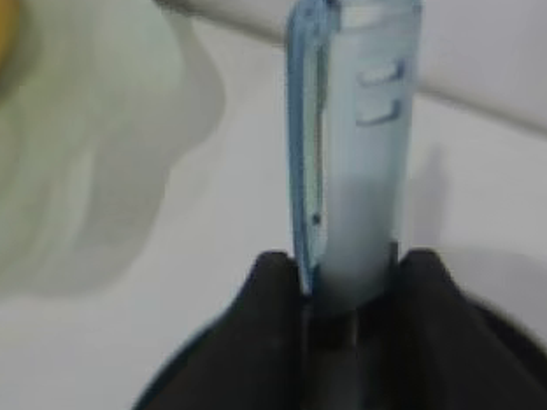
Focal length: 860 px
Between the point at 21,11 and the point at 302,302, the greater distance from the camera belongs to the point at 21,11.
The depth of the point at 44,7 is 326mm.
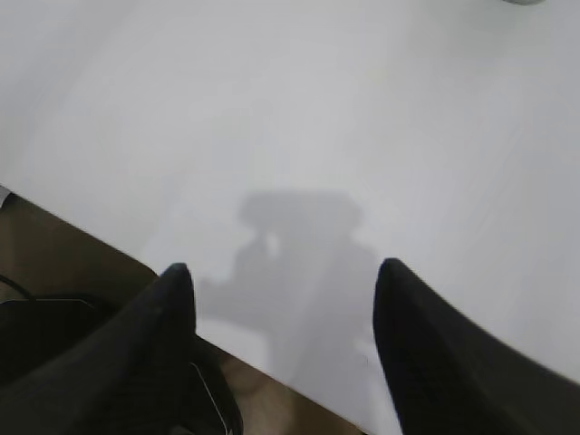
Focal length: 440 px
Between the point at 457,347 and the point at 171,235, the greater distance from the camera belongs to the point at 171,235.
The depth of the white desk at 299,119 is 357mm.
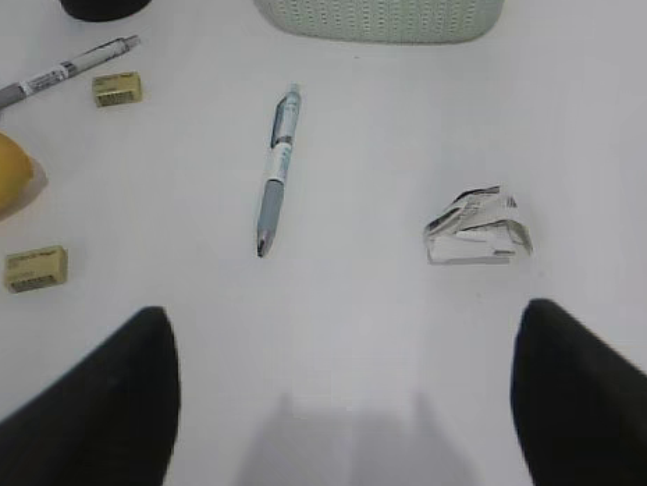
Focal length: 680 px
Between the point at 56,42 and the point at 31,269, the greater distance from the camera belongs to the point at 56,42.
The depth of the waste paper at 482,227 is 400mm.
